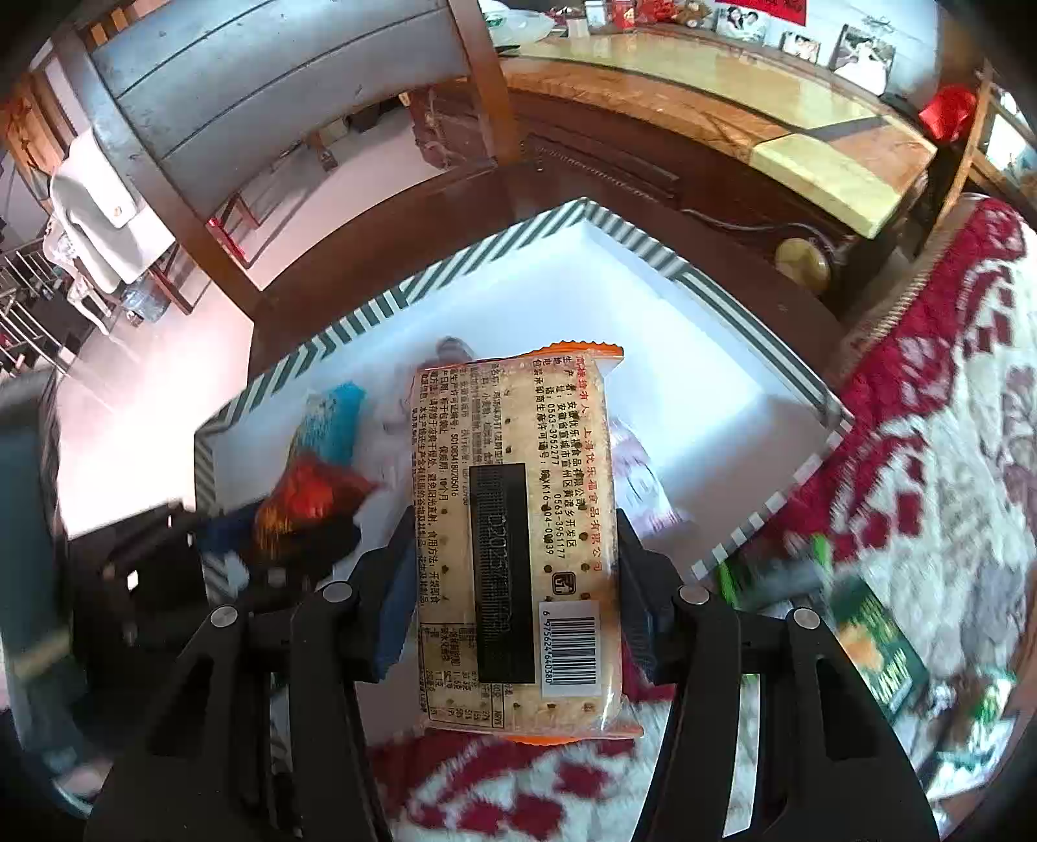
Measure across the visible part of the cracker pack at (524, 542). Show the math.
Actual size: about 5.2 cm
Endpoints: (417, 547), (616, 539)
Apparent size = sqrt((616 - 417)^2 + (547 - 539)^2) = 199 px
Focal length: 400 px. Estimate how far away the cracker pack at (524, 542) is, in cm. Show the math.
Distance from the camera = focal length * actual size / apparent size = 400 * 5.2 / 199 = 10.5 cm
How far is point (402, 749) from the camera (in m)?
0.150
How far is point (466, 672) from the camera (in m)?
0.088
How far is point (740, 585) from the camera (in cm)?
15.1
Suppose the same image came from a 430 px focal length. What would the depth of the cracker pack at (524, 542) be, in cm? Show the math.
Distance from the camera = focal length * actual size / apparent size = 430 * 5.2 / 199 = 11.2 cm
